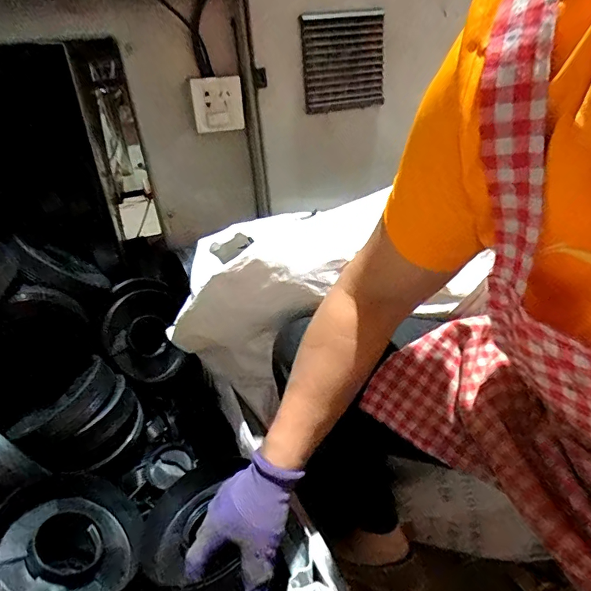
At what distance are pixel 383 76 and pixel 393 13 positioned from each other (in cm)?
9.4

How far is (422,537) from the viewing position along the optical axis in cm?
64.7

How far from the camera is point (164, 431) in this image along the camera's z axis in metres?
0.711

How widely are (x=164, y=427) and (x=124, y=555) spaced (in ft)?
0.793

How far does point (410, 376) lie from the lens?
43.3cm

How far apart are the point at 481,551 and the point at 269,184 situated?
2.280ft

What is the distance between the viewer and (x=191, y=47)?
722 mm

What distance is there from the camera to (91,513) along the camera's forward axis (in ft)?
1.615

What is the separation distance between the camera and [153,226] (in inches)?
66.34

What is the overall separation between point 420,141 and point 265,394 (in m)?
0.469

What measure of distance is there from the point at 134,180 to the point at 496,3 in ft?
8.176

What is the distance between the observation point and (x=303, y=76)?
2.399 feet

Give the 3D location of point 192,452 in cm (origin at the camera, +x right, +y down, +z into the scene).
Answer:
(-16.1, 24.4, 66.9)

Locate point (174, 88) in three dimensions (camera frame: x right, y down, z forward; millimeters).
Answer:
(-228, -388, 805)

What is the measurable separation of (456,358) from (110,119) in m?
2.044

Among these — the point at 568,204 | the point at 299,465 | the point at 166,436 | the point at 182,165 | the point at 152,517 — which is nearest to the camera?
the point at 568,204

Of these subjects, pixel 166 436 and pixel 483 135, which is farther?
pixel 166 436

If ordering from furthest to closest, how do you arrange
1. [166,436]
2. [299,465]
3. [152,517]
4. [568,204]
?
[166,436] → [152,517] → [299,465] → [568,204]

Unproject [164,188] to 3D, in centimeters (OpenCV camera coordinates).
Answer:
(-30.0, -24.7, 98.5)

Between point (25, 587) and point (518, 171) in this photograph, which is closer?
point (518, 171)

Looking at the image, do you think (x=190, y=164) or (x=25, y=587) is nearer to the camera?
(x=25, y=587)

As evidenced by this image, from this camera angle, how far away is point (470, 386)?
421 millimetres

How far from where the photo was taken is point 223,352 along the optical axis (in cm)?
63.0
